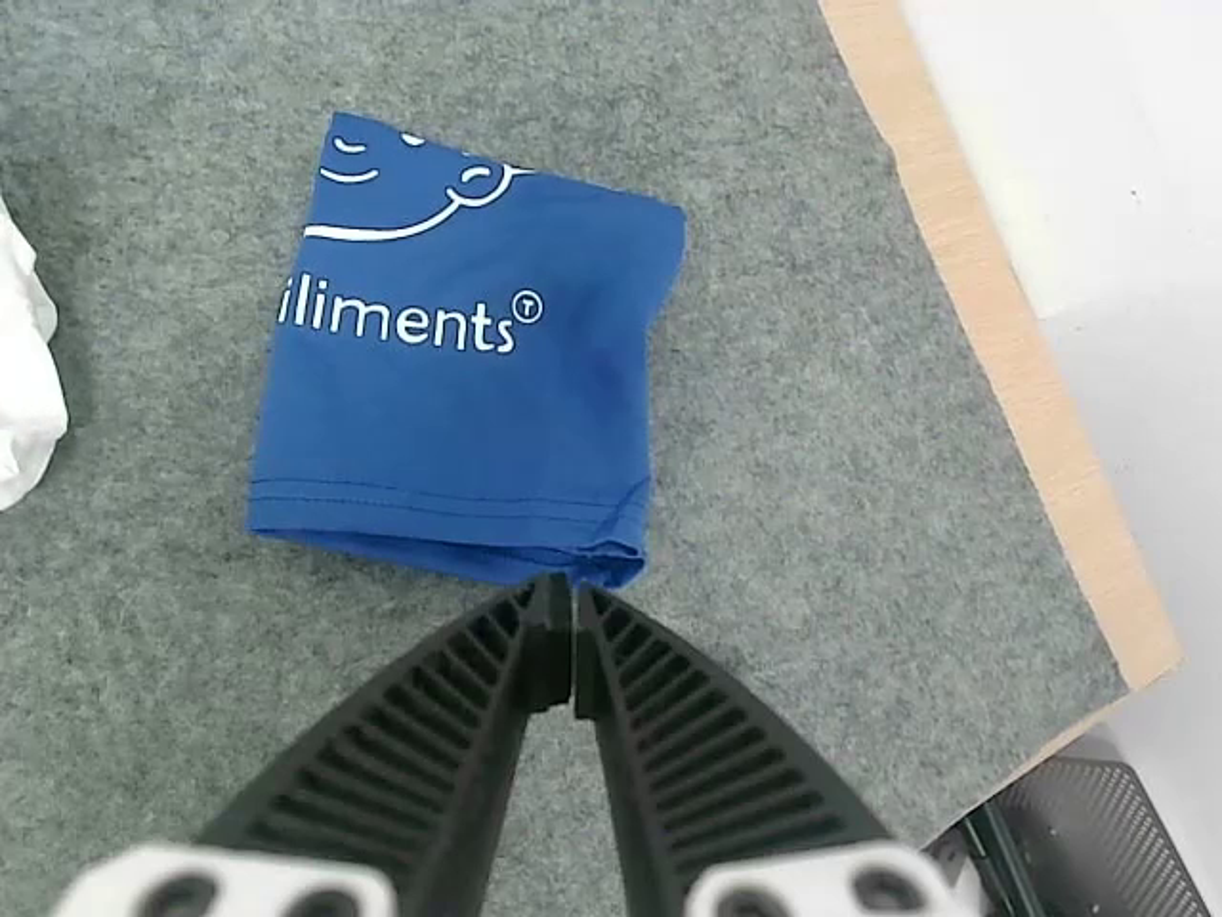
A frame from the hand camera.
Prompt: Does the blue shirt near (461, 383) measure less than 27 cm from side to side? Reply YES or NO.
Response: YES

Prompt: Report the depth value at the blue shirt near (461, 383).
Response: 30.2 cm

